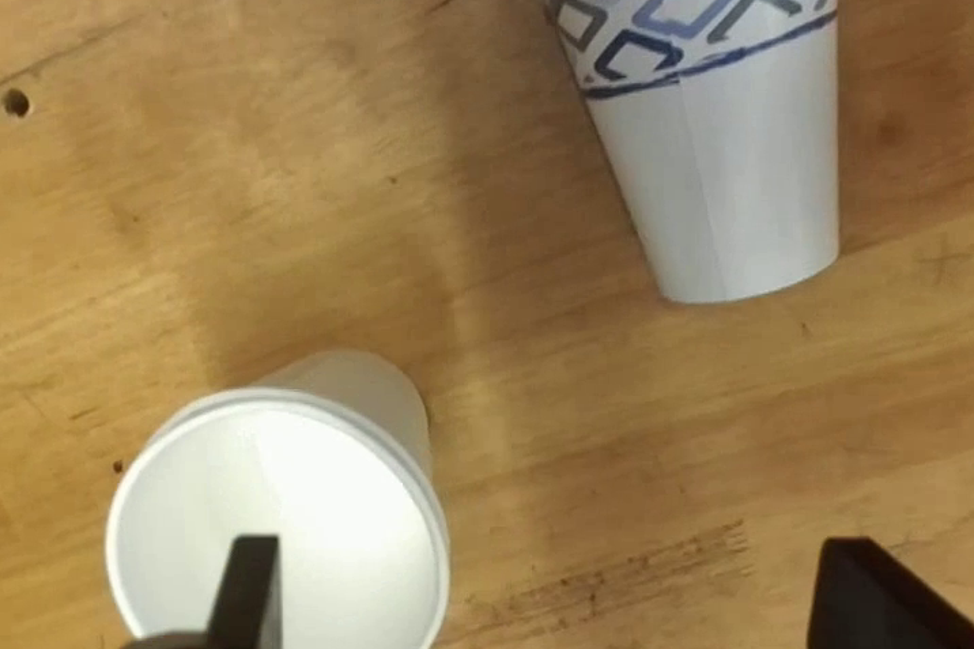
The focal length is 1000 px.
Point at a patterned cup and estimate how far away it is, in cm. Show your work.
Pixel: (694, 18)
Opposite edges: (594, 121), (836, 120)
Size in the image = √((836 − 594)² + (121 − 120)²) = 242 px
True size ≈ 6.2 cm
Distance from the camera = focal length × true size / size in the image = 1000 × 6.2 / 242 = 25.6 cm
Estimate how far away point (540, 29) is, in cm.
31.1
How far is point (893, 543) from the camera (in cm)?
34.5
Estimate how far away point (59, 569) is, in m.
0.40
